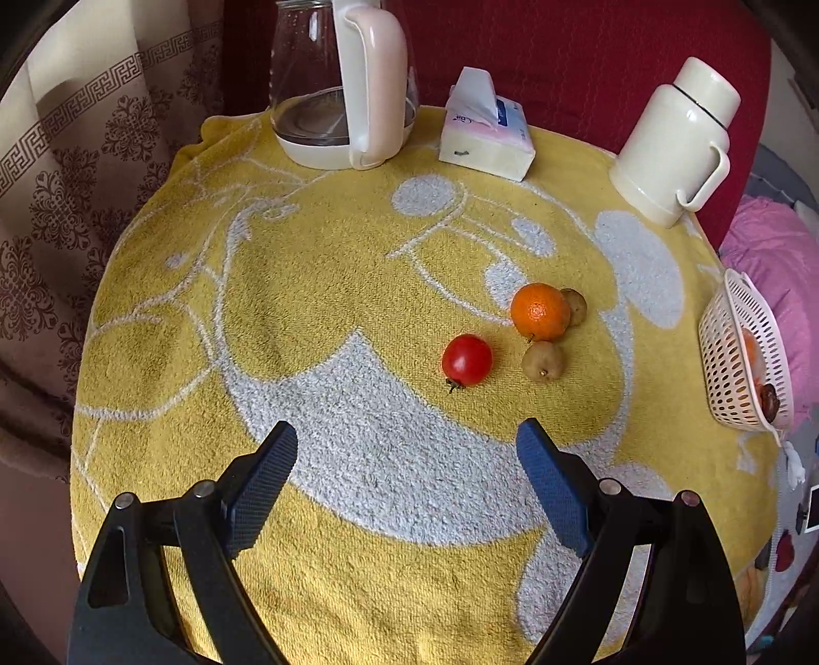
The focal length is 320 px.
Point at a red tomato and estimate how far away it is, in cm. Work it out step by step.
Location: (467, 360)
Edges: (445, 347), (489, 374)
Size in the image = sqrt((489 - 445)^2 + (374 - 347)^2) = 52 px
Physical size: about 2.9 cm
Distance from the camera = focal length * physical size / size in the image = 320 * 2.9 / 52 = 17.8 cm
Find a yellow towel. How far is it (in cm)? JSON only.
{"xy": [307, 285], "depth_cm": 20.3}
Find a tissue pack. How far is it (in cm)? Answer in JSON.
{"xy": [483, 132], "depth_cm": 24.5}
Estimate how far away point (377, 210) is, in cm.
23.9
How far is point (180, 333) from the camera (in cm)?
17.8
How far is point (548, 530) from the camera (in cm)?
15.0
